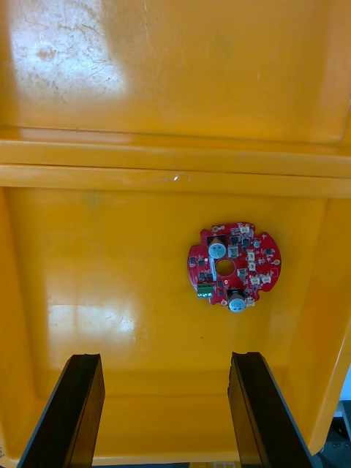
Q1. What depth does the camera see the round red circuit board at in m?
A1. Approximately 0.278 metres.

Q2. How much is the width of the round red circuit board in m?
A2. Close to 0.087 metres.

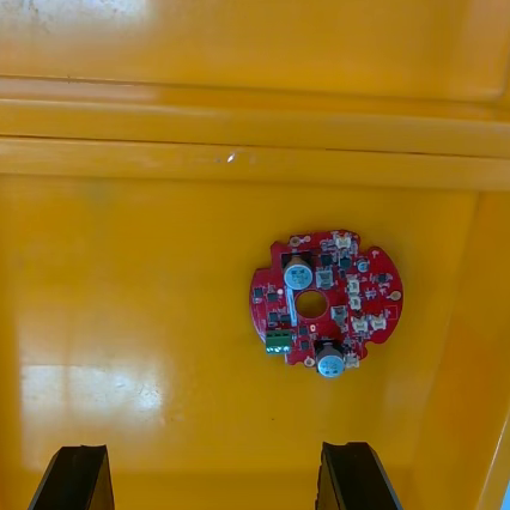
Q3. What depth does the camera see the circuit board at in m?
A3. Approximately 0.277 metres.

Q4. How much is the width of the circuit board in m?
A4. Close to 0.089 metres.

